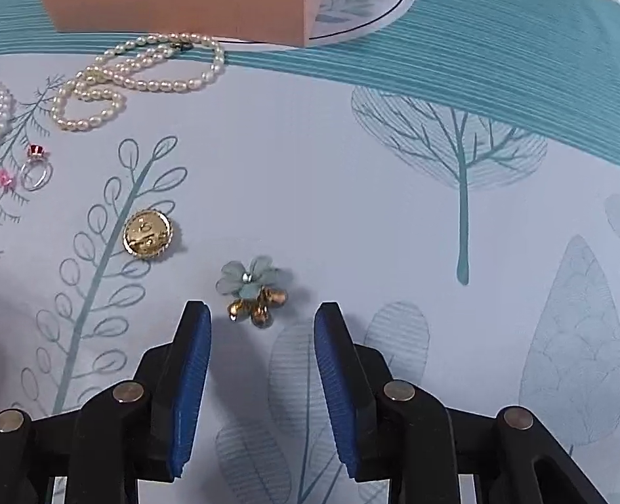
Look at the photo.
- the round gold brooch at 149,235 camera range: 138 millimetres
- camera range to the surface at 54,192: 149 millimetres
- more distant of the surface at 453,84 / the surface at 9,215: The surface at 453,84
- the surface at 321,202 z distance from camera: 153 millimetres
